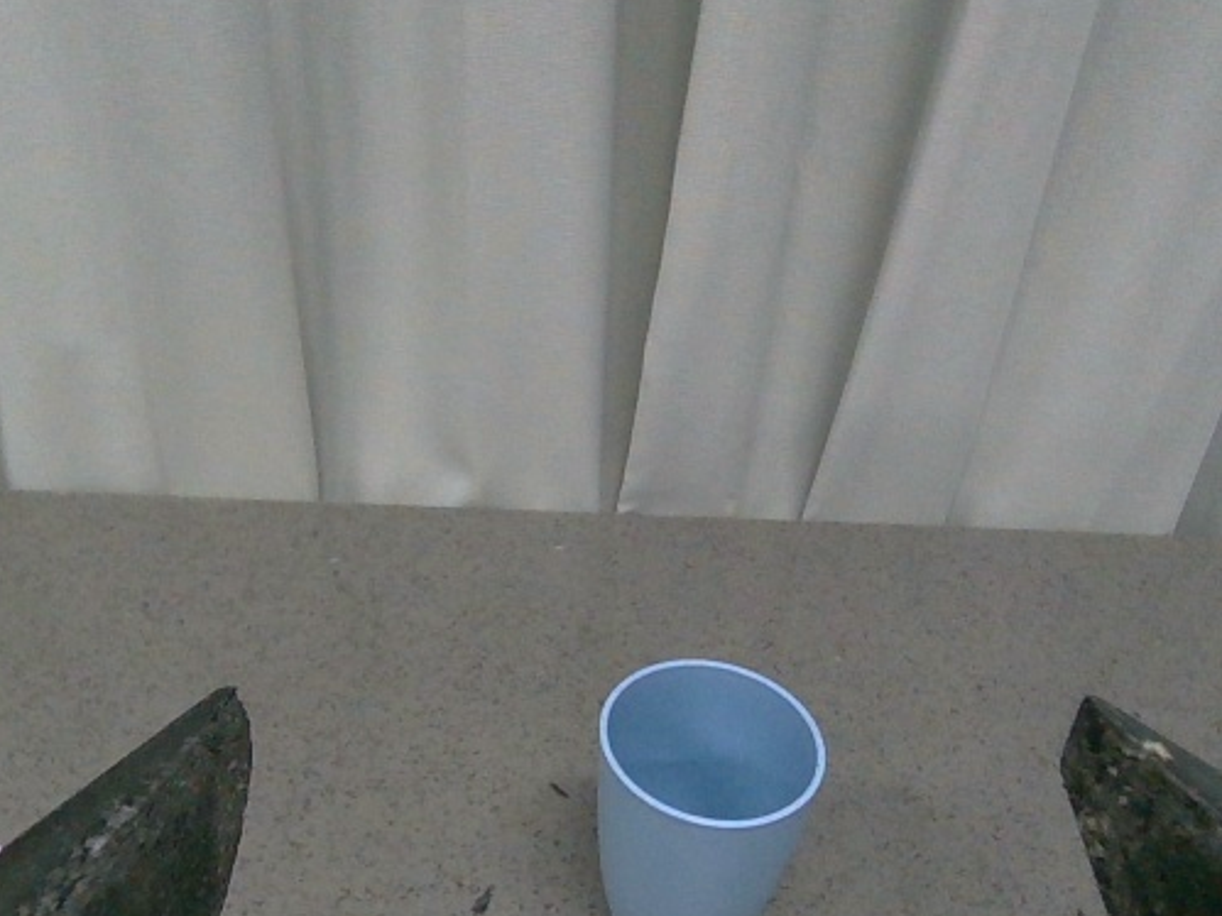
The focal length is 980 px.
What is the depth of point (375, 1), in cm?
50.3
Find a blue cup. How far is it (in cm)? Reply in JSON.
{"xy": [711, 750], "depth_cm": 39.6}
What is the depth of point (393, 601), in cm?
56.9
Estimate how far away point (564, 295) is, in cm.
57.9
